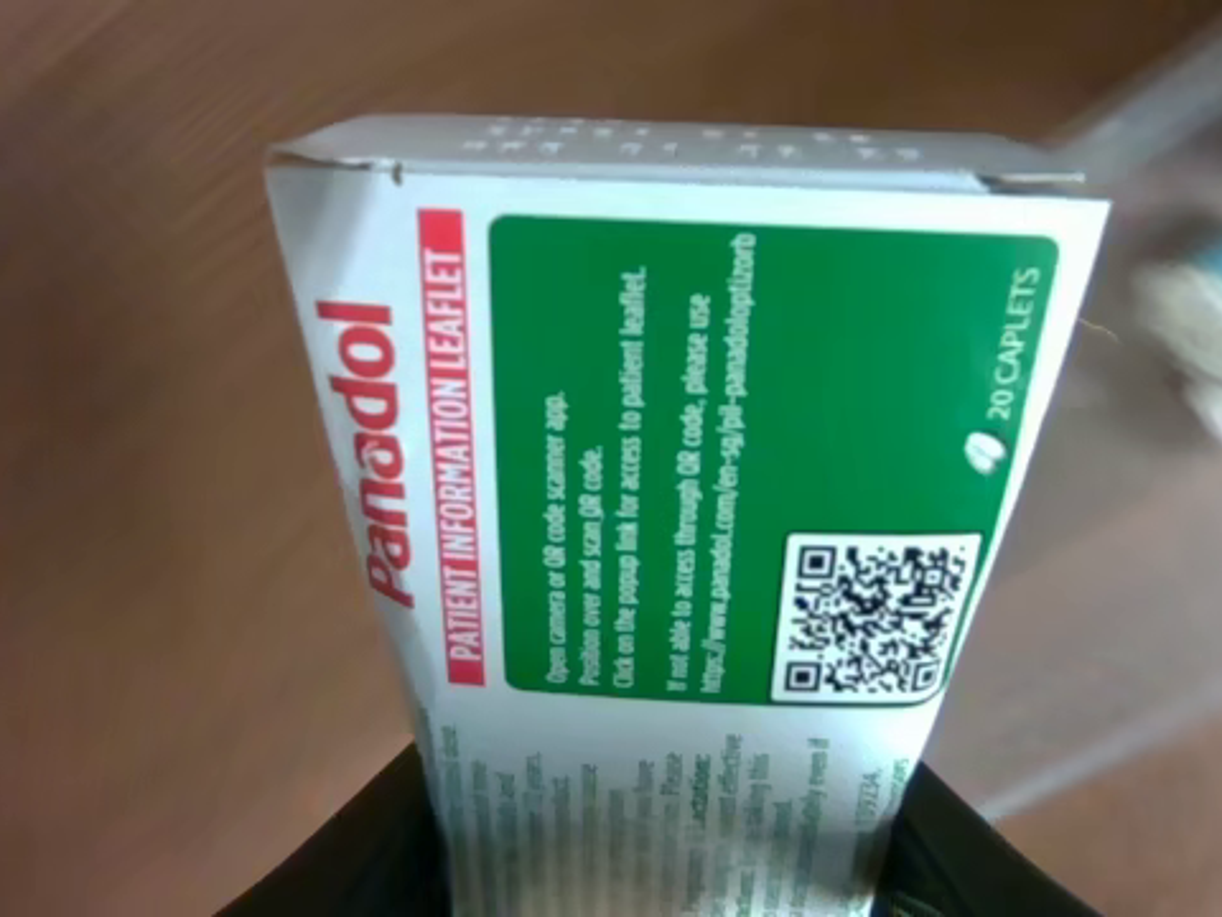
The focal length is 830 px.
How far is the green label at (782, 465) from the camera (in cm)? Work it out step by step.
Real size ≈ 3.4 cm
Edge pixels: (496, 454), (1010, 474)
Size in pixels = sqrt((1010 - 496)^2 + (474 - 454)^2) = 514 px
Distance from the camera = focal length * real size / size in pixels = 830 * 3.4 / 514 = 5.5 cm
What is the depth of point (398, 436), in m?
0.054
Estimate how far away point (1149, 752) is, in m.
0.307
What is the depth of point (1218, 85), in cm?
27.0
